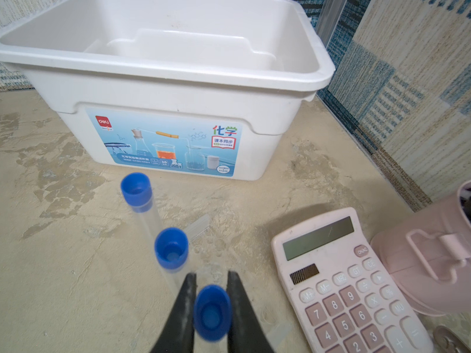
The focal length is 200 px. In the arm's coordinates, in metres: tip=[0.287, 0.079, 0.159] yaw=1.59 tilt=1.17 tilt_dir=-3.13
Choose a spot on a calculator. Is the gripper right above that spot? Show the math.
Calculator: pixel (355, 314)
Going straight down, the gripper lands at: (209, 287)
Error right in the image ≈ 0.147 m
Error up in the image ≈ 0.004 m
Image right, in the arm's axes = (cos(yaw), sin(yaw)) = (cos(1.59), sin(1.59)) = (-0.019, 1.000)
Image up, in the arm's axes = (-sin(yaw), cos(yaw)) = (-1.000, -0.019)
Move = error right × image right + error up × image up = 0.147 × (-0.019, 1.000) + 0.004 × (-1.000, -0.019) = (-0.007, 0.147) m
Target = tip + move = (0.287, 0.079) + (-0.007, 0.147) = (0.280, 0.226) m
Distance to move = √((-0.007)² + 0.147²) = 0.147 m
Lined up (within 0.02 m)? 0.147 ≥ 0.02, so no
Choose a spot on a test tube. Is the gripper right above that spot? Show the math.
Test tube: pixel (135, 184)
Going straight down, the gripper lands at: (209, 287)
Error right in the image ≈ -0.042 m
Error up in the image ≈ 0.046 m
Image right, in the arm's axes = (cos(yaw), sin(yaw)) = (cos(1.59), sin(1.59)) = (-0.019, 1.000)
Image up, in the arm's axes = (-sin(yaw), cos(yaw)) = (-1.000, -0.019)
Move = error right × image right + error up × image up = -0.042 × (-0.019, 1.000) + 0.046 × (-1.000, -0.019) = (-0.045, -0.043) m
Target = tip + move = (0.287, 0.079) + (-0.045, -0.043) = (0.242, 0.036) m
Distance to move = √((-0.045)² + (-0.043)²) = 0.062 m
Lined up (within 0.02 m)? 0.062 ≥ 0.02, so no
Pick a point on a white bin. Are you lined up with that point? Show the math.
White bin: pixel (184, 74)
Going straight down, the gripper lands at: (209, 287)
Error right in the image ≈ -0.022 m
Error up in the image ≈ 0.146 m
Image right, in the arm's axes = (cos(yaw), sin(yaw)) = (cos(1.59), sin(1.59)) = (-0.019, 1.000)
Image up, in the arm's axes = (-sin(yaw), cos(yaw)) = (-1.000, -0.019)
Move = error right × image right + error up × image up = -0.022 × (-0.019, 1.000) + 0.146 × (-1.000, -0.019) = (-0.146, -0.025) m
Target = tip + move = (0.287, 0.079) + (-0.146, -0.025) = (0.141, 0.054) m
Distance to move = √((-0.146)² + (-0.025)²) = 0.148 m
Lined up (within 0.02 m)? 0.148 ≥ 0.02, so no
